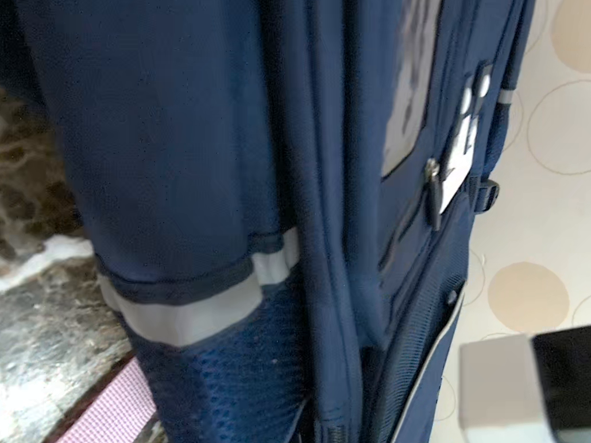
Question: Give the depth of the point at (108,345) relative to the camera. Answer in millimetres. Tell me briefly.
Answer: The estimated depth of the point at (108,345) from the camera is 133 millimetres.

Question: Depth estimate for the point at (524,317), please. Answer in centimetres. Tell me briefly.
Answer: The range from the camera to the point at (524,317) is 54.3 centimetres.

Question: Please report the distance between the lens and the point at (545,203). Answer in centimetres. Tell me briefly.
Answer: From where the picture was taken, the point at (545,203) is about 49.9 centimetres away.

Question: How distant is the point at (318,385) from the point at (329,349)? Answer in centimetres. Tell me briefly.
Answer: The Euclidean distance from the point at (329,349) to the point at (318,385) measures 1.7 centimetres.

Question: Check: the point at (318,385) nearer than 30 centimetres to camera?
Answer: yep

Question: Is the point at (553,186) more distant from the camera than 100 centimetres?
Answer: nope

